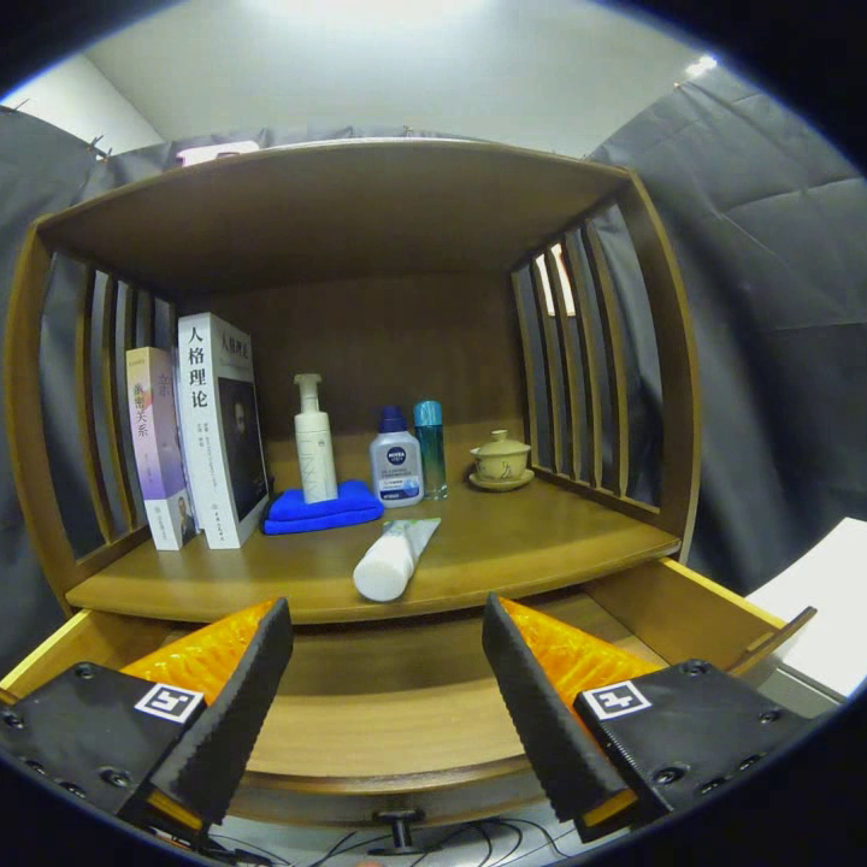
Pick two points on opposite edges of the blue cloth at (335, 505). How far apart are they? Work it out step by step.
Real span: about 11.8 cm
Opposite edges: (269, 515), (376, 499)
Span in pixels = sqrt((376 - 269)^2 + (515 - 499)^2) = 108 px
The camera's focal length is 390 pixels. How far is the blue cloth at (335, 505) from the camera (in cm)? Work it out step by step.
Distance = focal length * real span / span in pixels = 390 * 11.8 / 108 = 42.6 cm
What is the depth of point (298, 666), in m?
0.308
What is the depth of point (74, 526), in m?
0.608
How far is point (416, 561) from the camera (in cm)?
29.4
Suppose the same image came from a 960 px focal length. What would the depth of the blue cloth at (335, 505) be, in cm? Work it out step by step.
Distance = focal length * real span / span in pixels = 960 * 11.8 / 108 = 104.9 cm
